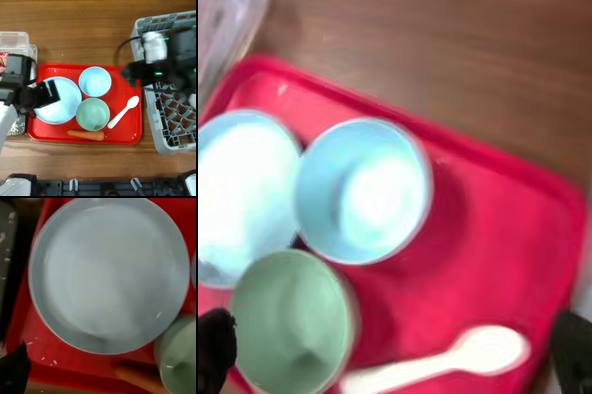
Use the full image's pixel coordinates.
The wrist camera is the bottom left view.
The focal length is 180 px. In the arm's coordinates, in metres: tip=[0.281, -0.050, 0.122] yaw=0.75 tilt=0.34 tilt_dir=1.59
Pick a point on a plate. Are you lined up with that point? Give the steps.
Plate: at (109, 274)
Where the gripper would land: (89, 302)
Offset right in the image: about 0.024 m
Offset up in the image: about 0.035 m
Image right, in the arm's axes = (cos(yaw), sin(yaw)) = (cos(0.75), sin(0.75)) = (0.732, 0.682)
Image up, in the arm's axes = (-sin(yaw), cos(yaw)) = (-0.682, 0.732)
Move = offset right * image right + offset up * image up = 0.024 * (0.732, 0.682) + 0.035 * (-0.682, 0.732) = (-0.006, 0.042) m
Target = tip + move = (0.281, -0.050) + (-0.006, 0.042) = (0.275, -0.008) m
Length of the move = sqrt((-0.006)^2 + 0.042^2) = 0.042 m
Lined up (within 0.02 m)? 0.042 >= 0.02, so no
